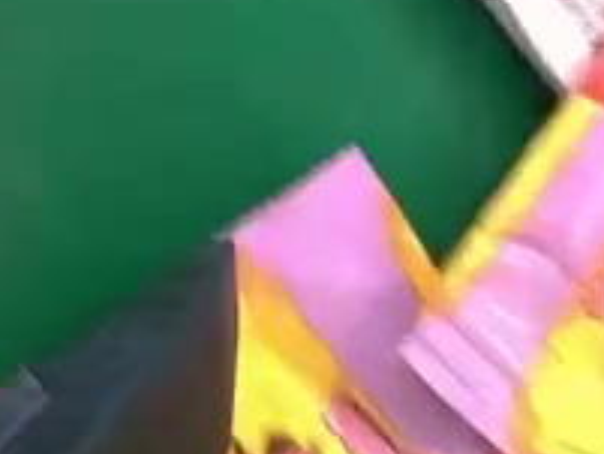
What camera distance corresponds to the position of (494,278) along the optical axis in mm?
148

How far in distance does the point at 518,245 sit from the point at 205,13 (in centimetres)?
6.0

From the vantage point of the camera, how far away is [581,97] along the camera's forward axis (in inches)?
6.03

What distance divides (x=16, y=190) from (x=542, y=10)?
0.086m

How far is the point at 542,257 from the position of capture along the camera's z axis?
0.151 metres

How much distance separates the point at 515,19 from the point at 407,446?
68 millimetres

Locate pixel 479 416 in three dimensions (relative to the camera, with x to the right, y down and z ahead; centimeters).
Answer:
(2.6, 2.8, 14.7)

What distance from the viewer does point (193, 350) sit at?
84 mm

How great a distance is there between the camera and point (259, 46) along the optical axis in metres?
0.150

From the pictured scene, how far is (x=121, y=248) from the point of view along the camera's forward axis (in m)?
0.143

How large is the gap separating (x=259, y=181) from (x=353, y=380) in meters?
0.032

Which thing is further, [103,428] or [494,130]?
[494,130]

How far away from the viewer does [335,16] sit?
0.504 feet

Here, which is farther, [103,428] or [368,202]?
[368,202]

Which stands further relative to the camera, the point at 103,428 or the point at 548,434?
the point at 548,434

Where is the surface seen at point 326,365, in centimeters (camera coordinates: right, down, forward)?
(0.4, 1.9, 14.3)

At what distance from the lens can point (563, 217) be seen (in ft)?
0.498

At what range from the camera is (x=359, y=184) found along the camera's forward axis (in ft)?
0.481

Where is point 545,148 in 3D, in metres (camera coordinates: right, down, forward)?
(0.038, -0.012, 0.150)

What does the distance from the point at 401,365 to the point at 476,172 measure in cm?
3.4
